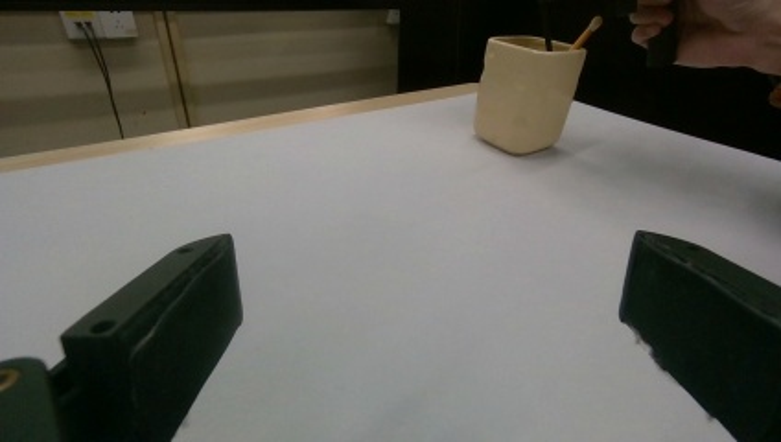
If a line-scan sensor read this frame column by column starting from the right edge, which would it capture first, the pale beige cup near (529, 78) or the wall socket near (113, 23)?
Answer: the pale beige cup
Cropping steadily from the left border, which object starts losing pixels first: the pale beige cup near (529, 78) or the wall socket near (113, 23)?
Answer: the wall socket
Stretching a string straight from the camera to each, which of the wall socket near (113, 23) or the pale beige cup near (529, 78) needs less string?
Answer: the pale beige cup
